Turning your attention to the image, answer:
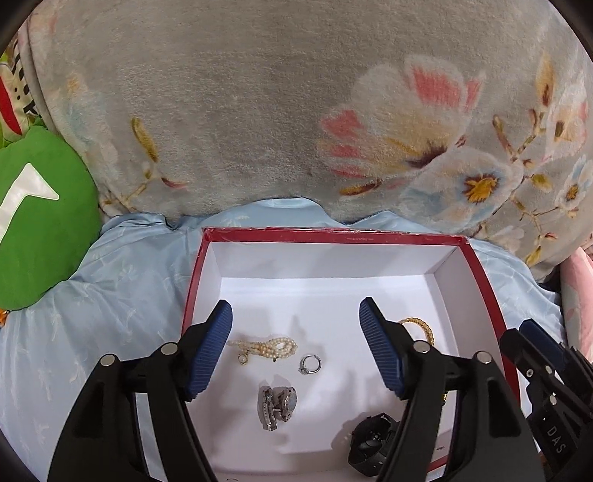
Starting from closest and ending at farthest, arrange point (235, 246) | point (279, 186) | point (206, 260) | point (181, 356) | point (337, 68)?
1. point (181, 356)
2. point (337, 68)
3. point (206, 260)
4. point (235, 246)
5. point (279, 186)

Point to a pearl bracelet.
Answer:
(266, 346)

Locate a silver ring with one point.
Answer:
(310, 363)

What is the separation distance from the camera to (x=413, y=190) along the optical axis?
0.301 m

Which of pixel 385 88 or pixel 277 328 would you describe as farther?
pixel 277 328

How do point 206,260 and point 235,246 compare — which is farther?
point 235,246

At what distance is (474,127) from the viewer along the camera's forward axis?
0.196 meters

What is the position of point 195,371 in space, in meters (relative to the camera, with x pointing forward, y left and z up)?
(0.067, 0.035, -0.046)

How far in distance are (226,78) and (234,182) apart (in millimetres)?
145

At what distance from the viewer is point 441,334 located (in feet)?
0.844

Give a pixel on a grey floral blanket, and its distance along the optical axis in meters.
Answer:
[294,108], 0.210 meters

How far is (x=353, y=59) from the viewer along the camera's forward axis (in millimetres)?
157

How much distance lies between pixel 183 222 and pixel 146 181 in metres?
0.095

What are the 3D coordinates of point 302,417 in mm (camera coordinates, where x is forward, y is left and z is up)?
(187, -6, -180)

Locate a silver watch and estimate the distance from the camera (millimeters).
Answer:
(275, 404), 188 millimeters

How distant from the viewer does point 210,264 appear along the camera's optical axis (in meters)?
0.233

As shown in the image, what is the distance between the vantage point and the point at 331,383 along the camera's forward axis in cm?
21.5

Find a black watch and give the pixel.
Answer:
(370,444)

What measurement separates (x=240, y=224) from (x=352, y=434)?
0.980 feet

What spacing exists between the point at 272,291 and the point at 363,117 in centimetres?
22.6

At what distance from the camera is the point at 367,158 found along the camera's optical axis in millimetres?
256

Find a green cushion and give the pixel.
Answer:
[29,217]

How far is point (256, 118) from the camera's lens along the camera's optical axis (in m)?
0.220
